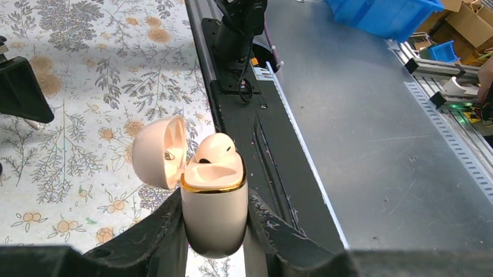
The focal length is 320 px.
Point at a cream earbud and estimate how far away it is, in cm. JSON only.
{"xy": [215, 149], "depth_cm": 12.4}
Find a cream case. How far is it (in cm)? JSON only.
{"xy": [211, 175], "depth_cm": 10.3}
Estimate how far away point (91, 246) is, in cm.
33.0
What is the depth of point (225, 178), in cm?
10.3
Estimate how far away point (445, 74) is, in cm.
76.9
